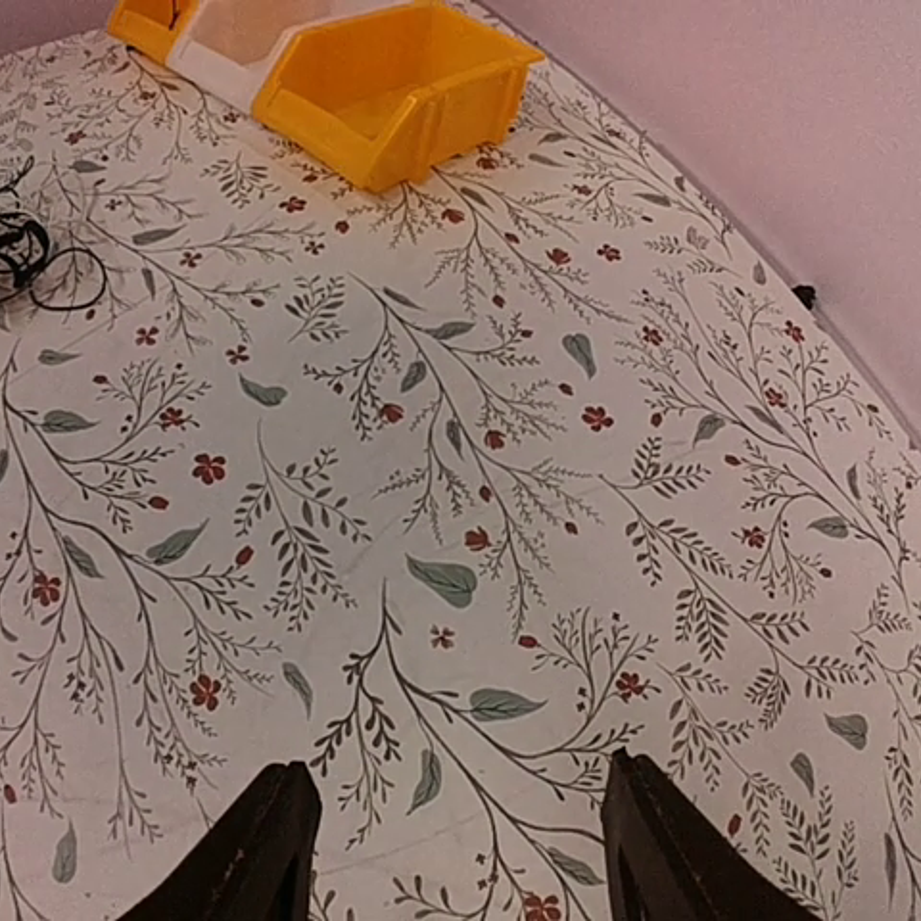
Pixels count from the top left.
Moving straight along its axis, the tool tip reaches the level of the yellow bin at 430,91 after 35.5 centimetres.
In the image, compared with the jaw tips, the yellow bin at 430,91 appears higher.
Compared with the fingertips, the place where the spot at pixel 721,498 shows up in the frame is higher.
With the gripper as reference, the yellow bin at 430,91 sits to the left.
